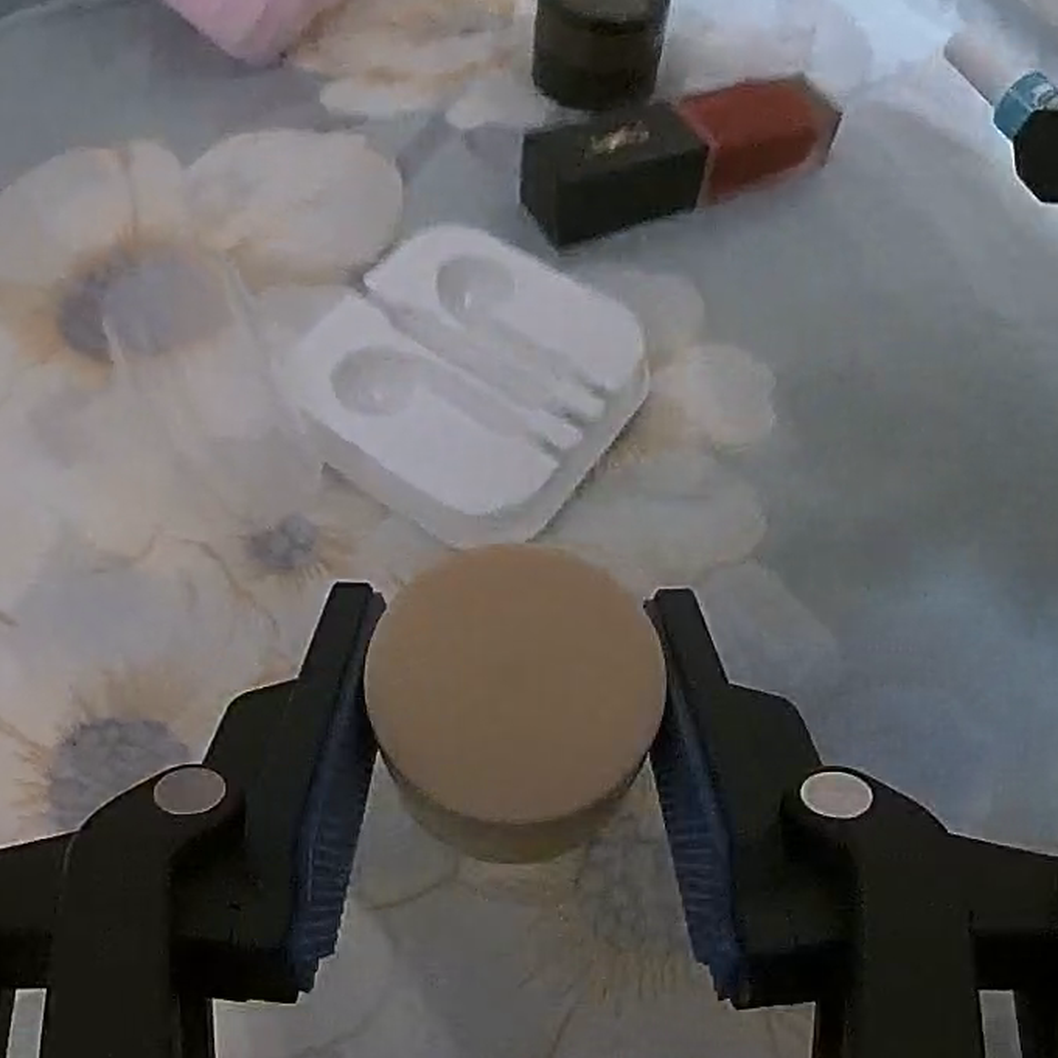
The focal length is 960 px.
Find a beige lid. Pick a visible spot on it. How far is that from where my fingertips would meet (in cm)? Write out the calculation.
Where the fingertips would meet: pixel (510, 649), depth ~ 13.1 cm
Beige lid: pixel (515, 713), depth ~ 9.6 cm
Forward = object depth - fingertip depth = 9.6 - 13.1 = -3.5 cm
Right of the fingertips ~ 0.1 cm
Down from the fingertips ~ -0.2 cm
Total distance = sqrt(forward**2 + right**2 + down**2) = sqrt((-3.5)**2 + 0.1**2 + (-0.2)**2) = 3.5 cm
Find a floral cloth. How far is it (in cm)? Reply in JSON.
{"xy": [981, 511], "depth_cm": 18.9}
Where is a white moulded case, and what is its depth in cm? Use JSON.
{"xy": [468, 395], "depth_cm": 18.8}
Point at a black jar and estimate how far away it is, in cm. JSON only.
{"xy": [600, 22], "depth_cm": 23.6}
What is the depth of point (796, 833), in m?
0.07
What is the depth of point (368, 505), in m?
0.18
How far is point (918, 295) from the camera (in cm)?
22.5
